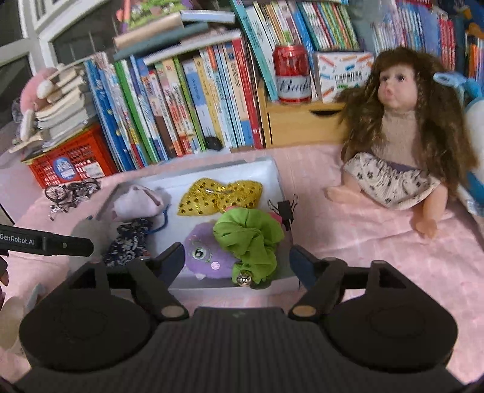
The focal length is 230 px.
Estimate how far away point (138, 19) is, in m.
0.363
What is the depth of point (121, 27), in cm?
37.3
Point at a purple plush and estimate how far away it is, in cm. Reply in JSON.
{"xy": [203, 254], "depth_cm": 23.1}
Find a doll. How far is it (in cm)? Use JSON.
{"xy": [402, 145], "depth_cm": 24.9}
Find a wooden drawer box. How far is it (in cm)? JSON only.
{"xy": [302, 124], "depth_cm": 41.6}
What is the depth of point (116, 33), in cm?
54.5
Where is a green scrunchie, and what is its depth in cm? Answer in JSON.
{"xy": [248, 239], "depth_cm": 20.3}
